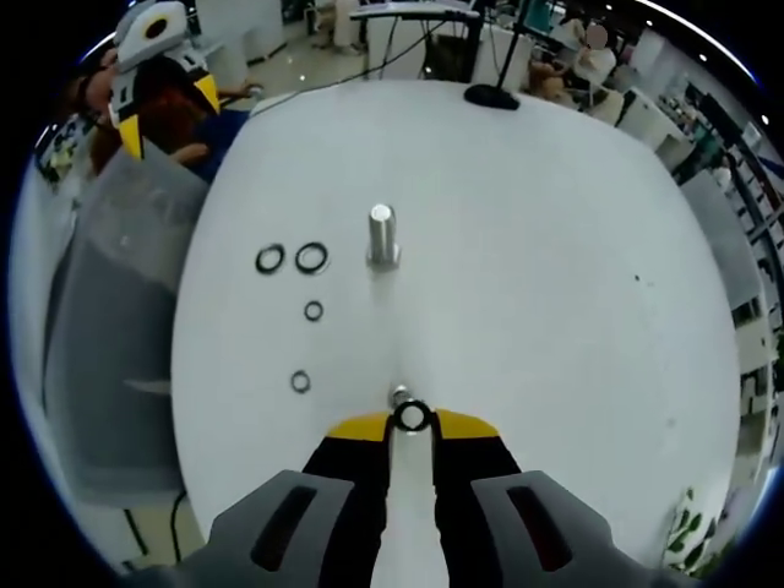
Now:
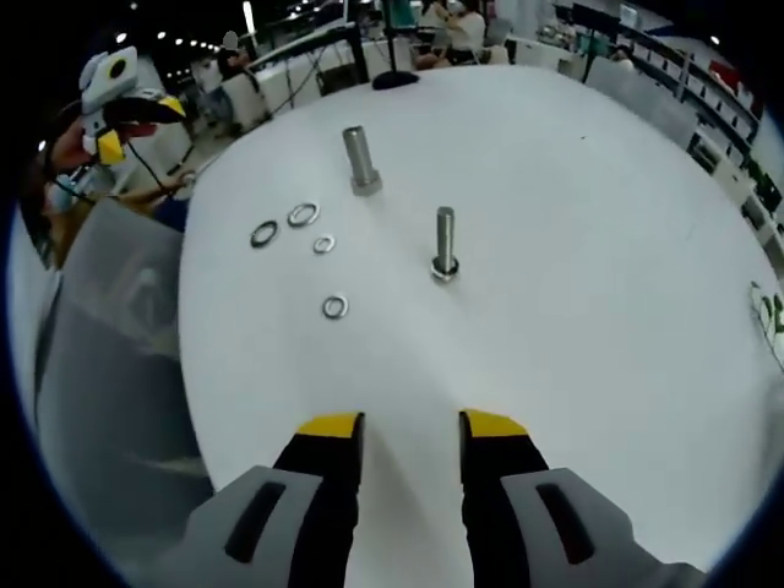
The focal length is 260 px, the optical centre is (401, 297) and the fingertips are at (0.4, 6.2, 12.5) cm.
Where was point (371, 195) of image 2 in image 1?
[383, 273]
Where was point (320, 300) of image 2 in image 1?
[291, 370]
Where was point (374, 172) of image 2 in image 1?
[392, 253]
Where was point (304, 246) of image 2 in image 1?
[298, 300]
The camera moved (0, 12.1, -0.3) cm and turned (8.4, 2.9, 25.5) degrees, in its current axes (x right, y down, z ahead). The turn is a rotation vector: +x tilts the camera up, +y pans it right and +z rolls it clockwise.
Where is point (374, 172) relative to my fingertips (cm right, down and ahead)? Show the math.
Match in image 1: (392, 253)
Lens distortion: too large to triangulate
Depth ≈ 22.2 cm
Right of the camera ≈ -2.6 cm
Down from the camera ≈ -11.7 cm
Offset = (right, down, depth) - fingertips = (-2.6, -11.7, 22.2) - (0.4, 6.2, 12.5) = (-3.0, -17.9, 9.7) cm
Is that point where the fingertips would close? no
